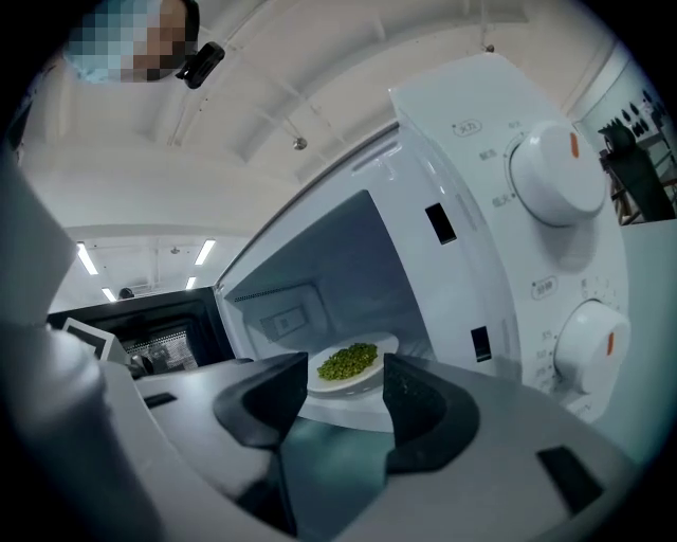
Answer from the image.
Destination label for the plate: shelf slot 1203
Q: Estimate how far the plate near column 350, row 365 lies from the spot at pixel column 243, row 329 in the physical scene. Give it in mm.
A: 198
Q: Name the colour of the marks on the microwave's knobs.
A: Orange
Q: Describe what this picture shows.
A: A gripper with dark jaws is in front of an open white microwave that has a plate of small green food pieces inside.
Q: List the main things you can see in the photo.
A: A microwave, a plate of green food, gripper jaws, ceiling lights and a person with a blurred face are in view.
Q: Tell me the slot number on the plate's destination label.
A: The plate's destination label gives shelf slot 1203.
